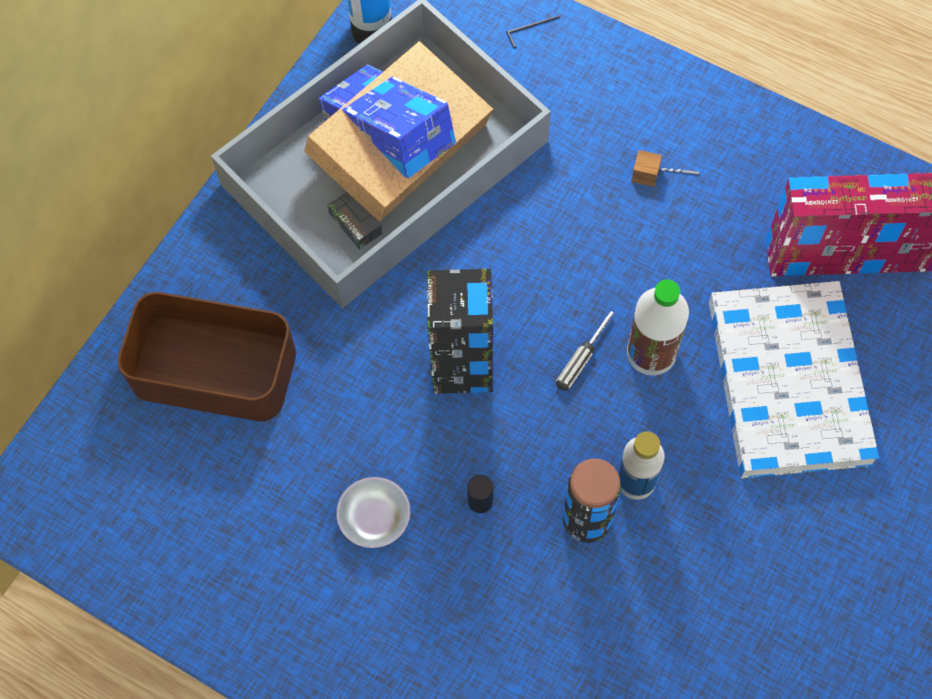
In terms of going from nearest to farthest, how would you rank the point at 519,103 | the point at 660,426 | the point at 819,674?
1. the point at 819,674
2. the point at 660,426
3. the point at 519,103

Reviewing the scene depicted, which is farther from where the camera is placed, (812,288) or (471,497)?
(812,288)

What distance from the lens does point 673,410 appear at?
6.010 ft

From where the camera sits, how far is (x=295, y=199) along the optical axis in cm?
196.2

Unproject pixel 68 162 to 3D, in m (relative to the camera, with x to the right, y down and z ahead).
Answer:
(-0.531, -0.250, 1.909)

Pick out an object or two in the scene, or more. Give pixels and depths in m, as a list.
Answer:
- box [394, 118]: 1.877 m
- cylinder [480, 493]: 1.729 m

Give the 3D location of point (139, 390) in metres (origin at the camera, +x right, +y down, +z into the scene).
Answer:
(-0.415, 0.053, 1.817)

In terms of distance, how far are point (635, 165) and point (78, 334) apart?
87.8cm

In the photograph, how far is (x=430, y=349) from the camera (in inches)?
67.49

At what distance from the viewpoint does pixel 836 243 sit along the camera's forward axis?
1.825 m

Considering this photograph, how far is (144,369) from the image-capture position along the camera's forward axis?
186.2cm

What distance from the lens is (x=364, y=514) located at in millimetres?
1778

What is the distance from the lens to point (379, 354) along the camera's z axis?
73.60 inches

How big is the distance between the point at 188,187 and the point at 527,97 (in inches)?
24.49

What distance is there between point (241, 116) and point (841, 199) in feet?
3.317

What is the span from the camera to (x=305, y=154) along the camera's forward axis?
78.39 inches

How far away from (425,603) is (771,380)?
520 mm

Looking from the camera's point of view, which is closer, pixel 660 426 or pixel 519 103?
pixel 660 426
